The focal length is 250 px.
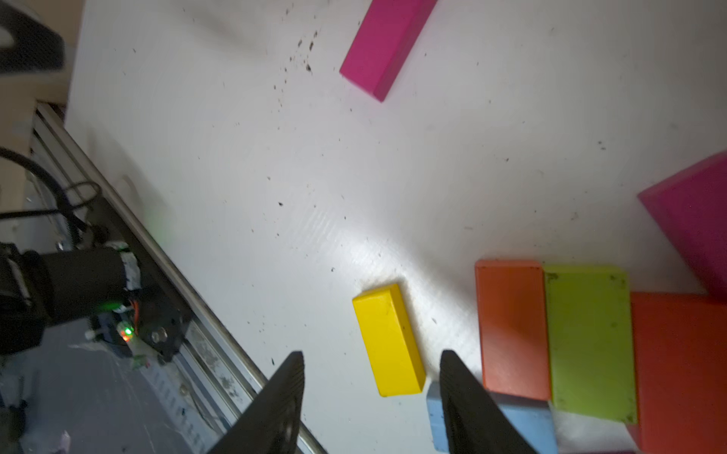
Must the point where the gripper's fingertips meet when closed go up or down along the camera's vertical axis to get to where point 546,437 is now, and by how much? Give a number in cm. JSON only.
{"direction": "down", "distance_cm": 4.5}

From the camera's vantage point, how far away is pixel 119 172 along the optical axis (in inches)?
11.07

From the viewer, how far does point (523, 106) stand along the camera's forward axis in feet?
0.424

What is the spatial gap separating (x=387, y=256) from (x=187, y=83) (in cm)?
23.2

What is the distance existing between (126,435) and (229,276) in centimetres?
23.4

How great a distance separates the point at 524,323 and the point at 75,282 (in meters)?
0.353

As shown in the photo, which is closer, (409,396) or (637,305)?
(637,305)

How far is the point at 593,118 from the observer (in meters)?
0.118

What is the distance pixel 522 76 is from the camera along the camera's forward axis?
5.07 inches

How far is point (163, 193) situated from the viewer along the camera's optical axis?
25.1 centimetres

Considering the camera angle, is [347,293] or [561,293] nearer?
[561,293]

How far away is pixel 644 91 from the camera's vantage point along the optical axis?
11.1 cm

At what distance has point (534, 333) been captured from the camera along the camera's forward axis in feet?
0.391

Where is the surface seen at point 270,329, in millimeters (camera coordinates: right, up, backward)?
(-79, -79, -203)

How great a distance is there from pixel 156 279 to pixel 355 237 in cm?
22.3

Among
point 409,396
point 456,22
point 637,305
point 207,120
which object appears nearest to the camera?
point 637,305

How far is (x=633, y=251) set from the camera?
4.53 inches

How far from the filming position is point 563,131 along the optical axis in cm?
12.3

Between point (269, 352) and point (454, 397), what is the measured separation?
6.60 inches

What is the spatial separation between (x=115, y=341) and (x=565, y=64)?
0.451 m

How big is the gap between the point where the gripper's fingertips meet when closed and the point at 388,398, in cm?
9.2

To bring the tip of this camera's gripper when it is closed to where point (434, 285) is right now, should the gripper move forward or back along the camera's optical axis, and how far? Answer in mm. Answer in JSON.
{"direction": "forward", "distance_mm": 55}

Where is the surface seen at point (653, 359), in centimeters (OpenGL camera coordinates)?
(11.6, -5.2, -10.3)

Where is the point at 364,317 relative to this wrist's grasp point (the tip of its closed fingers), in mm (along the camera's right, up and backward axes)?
(-4, -2, -56)

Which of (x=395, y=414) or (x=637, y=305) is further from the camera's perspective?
(x=395, y=414)

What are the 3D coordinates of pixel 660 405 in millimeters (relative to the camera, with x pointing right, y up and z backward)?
(118, -69, -103)

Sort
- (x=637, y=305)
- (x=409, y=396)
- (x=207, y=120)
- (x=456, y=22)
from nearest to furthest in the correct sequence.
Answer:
(x=637, y=305) < (x=456, y=22) < (x=409, y=396) < (x=207, y=120)
